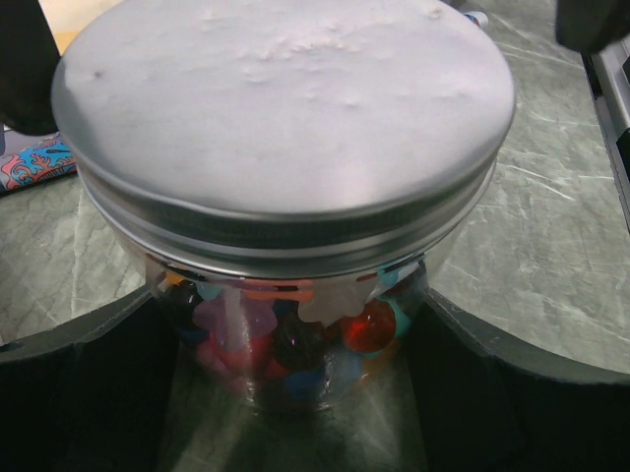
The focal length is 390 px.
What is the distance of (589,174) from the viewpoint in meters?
0.20

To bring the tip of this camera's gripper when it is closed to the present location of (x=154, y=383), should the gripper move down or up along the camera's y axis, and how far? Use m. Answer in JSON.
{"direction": "down", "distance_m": 0.024}

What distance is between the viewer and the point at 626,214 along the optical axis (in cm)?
18.5

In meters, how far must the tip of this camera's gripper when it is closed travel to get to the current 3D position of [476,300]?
0.07

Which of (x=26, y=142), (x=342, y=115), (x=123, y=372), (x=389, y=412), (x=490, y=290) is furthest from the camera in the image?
(x=26, y=142)

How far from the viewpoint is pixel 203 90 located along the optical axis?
63mm

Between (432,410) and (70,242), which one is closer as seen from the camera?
(432,410)

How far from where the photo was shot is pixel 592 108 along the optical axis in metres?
0.24

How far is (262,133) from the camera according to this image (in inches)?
2.26

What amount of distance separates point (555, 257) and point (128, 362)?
171 mm

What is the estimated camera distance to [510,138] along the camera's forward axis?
21.7cm

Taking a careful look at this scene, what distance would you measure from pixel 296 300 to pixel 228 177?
0.03 metres

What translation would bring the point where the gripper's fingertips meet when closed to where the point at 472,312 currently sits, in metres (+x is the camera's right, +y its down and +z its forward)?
(0.068, 0.011, 0.002)

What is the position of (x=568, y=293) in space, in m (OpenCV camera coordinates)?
(0.105, 0.023, 0.157)

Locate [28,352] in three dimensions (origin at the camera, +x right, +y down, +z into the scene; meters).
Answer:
(-0.053, 0.021, 0.071)

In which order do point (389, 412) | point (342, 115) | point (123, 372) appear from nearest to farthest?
point (342, 115), point (123, 372), point (389, 412)

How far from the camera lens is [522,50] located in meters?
0.28

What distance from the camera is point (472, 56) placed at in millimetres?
72

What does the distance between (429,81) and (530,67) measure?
0.836ft

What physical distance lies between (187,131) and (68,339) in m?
0.06

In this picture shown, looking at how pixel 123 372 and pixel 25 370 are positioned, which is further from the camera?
pixel 123 372

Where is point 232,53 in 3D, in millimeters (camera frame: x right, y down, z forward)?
(-15, -34, 70)

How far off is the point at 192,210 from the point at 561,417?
0.06m

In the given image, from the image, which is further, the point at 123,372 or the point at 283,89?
the point at 123,372

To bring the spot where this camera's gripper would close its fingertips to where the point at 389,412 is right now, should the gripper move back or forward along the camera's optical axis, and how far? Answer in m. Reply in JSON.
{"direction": "back", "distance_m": 0.021}

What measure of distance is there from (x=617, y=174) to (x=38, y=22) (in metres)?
0.25

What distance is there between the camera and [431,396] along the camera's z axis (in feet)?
0.36
